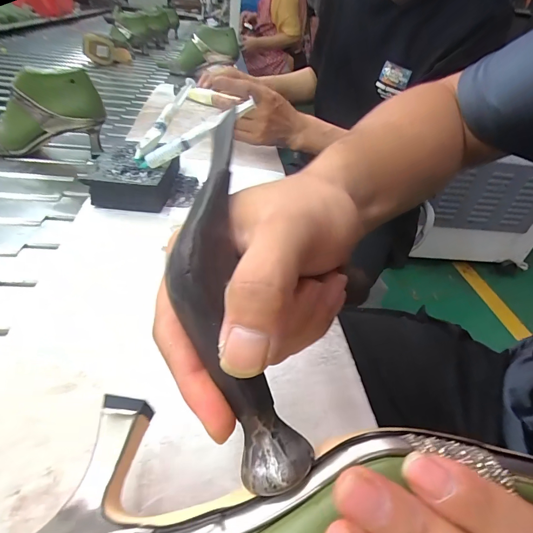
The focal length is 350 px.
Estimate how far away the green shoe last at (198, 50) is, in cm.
99.6
